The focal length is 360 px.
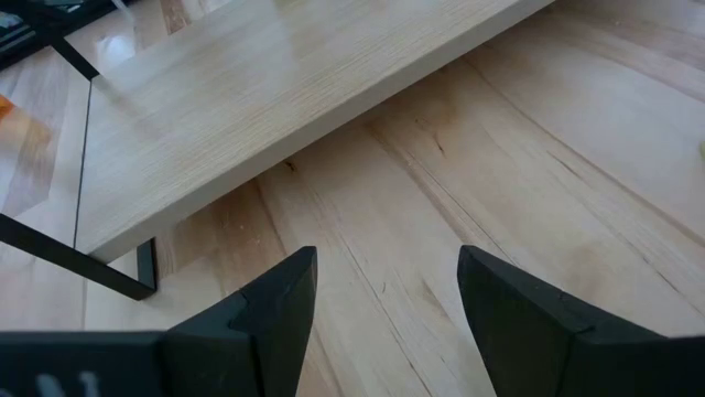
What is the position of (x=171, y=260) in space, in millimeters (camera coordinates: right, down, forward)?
(-113, 37, 216)

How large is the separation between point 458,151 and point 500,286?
130 mm

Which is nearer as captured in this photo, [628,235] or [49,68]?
[628,235]

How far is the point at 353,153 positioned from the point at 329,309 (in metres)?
0.097

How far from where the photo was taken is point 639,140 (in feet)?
0.555

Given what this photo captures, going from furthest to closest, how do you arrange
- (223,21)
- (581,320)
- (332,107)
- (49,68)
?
(49,68)
(223,21)
(332,107)
(581,320)

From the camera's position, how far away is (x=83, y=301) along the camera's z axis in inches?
8.56

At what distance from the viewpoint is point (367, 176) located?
0.208 m

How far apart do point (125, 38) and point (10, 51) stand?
277 mm

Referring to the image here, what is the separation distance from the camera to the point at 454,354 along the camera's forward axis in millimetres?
140

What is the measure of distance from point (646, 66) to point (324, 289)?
0.211 meters

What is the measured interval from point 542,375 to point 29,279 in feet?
1.037

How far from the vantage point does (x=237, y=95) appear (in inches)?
8.46

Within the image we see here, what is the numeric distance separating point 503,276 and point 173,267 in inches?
7.69

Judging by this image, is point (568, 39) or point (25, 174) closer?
point (568, 39)

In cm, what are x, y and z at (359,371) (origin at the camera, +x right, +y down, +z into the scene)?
(0.1, 7.1, 14.7)

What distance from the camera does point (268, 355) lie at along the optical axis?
65 millimetres

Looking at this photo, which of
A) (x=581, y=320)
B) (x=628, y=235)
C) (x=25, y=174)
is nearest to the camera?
(x=581, y=320)

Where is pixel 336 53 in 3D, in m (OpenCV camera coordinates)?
(-0.012, -0.086, 0.210)

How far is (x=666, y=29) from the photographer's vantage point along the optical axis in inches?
8.05

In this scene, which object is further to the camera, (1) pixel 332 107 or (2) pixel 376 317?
(1) pixel 332 107

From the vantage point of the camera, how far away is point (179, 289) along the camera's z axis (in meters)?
0.201

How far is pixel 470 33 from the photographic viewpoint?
0.189 metres
